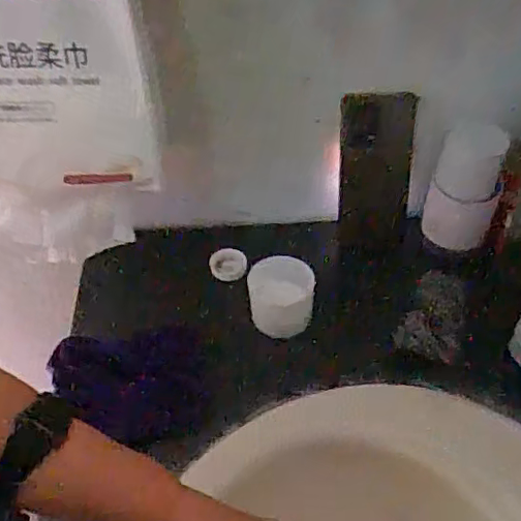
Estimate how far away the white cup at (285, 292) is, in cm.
57.9
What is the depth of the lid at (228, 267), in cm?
63.9
